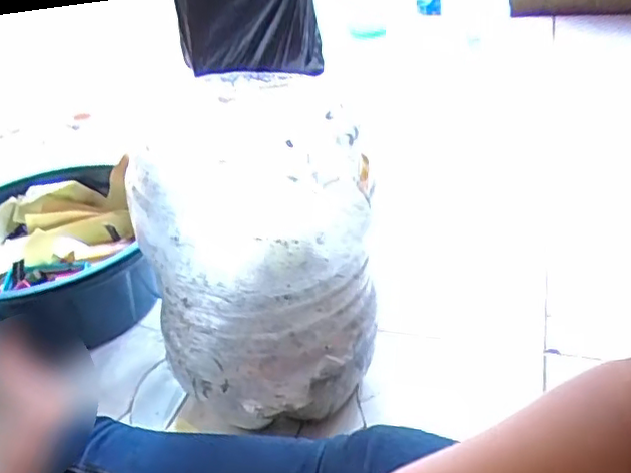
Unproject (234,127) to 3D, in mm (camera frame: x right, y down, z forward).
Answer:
(-93, -125, 699)

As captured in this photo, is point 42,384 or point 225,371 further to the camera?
point 42,384

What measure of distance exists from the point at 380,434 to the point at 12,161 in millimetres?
1560

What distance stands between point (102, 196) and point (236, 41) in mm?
627

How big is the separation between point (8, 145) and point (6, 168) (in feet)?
0.244

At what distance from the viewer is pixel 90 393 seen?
75.0 cm

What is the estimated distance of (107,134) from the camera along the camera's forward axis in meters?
1.684

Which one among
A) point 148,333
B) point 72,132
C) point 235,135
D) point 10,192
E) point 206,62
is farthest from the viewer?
point 72,132

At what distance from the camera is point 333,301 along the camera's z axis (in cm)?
59.4

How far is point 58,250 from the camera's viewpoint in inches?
34.83

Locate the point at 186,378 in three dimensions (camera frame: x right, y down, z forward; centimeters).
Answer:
(-13.5, 14.9, 63.9)

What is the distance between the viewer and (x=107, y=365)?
0.782 m

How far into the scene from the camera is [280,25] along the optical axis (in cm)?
138.1

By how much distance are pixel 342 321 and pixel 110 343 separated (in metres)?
0.392

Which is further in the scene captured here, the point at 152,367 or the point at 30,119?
the point at 30,119

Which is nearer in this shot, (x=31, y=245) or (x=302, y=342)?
(x=302, y=342)

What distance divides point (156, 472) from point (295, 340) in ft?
0.555

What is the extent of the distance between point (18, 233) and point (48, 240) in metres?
0.118

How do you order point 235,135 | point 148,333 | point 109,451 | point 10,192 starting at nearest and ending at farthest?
1. point 109,451
2. point 235,135
3. point 148,333
4. point 10,192

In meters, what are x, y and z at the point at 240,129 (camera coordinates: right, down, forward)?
(-0.085, -0.122, 0.696)

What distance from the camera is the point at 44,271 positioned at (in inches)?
33.92

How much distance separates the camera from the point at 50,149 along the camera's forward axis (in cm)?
168.3

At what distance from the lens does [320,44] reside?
61.30 inches
